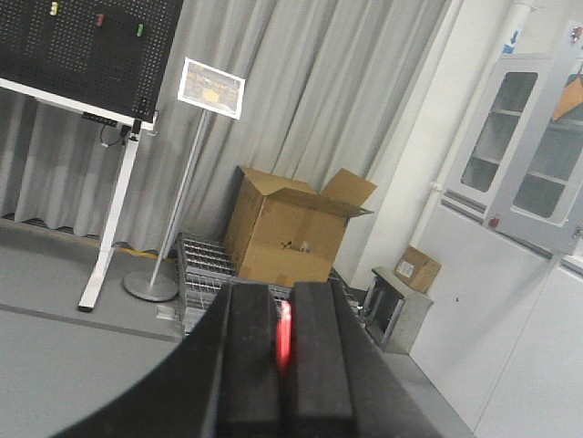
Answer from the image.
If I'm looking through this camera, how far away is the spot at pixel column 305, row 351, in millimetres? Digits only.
84
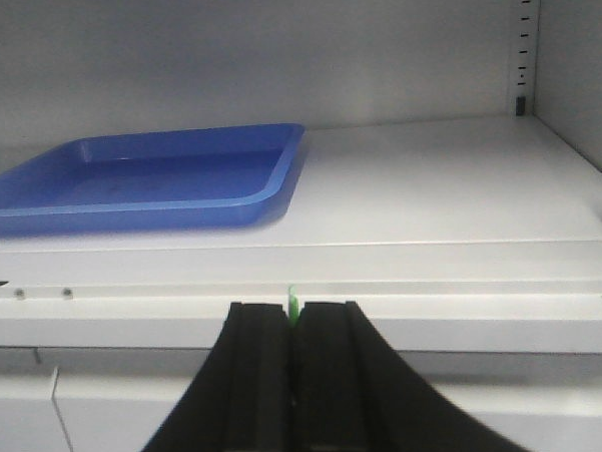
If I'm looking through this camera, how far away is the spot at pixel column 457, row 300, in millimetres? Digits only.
303
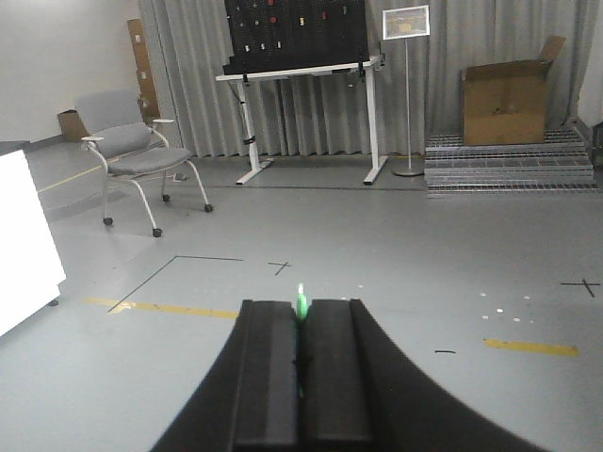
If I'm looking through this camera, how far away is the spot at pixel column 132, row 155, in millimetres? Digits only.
3093
